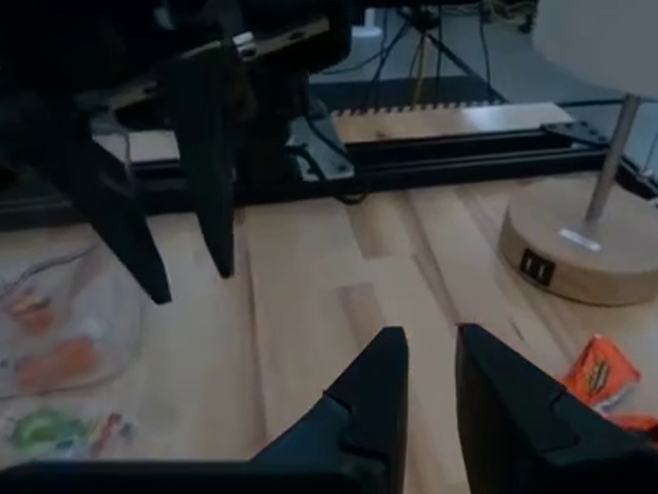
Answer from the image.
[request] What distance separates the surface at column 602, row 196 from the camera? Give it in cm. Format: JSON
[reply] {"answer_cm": 41.5}
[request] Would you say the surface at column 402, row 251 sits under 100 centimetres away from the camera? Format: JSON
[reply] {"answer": true}
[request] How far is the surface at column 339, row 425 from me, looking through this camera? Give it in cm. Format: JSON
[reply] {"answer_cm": 6.6}
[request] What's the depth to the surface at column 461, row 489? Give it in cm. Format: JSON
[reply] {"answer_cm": 28.5}
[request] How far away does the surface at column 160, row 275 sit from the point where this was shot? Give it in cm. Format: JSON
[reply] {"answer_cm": 20.4}
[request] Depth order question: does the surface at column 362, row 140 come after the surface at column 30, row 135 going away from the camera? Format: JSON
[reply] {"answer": true}
